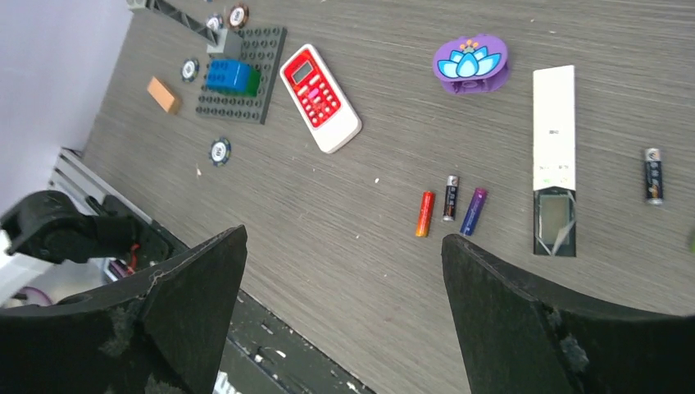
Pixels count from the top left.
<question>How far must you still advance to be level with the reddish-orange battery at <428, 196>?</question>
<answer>13.3 cm.</answer>
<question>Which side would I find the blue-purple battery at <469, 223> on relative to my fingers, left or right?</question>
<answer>Right, as far as I can tell.</answer>
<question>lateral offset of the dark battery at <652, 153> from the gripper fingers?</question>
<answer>22.9 cm right or so.</answer>
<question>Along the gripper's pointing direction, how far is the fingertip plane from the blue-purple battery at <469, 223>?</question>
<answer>Approx. 10.2 cm.</answer>
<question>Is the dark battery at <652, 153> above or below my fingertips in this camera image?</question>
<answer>In the camera image, the dark battery at <652, 153> is above the fingertips.</answer>
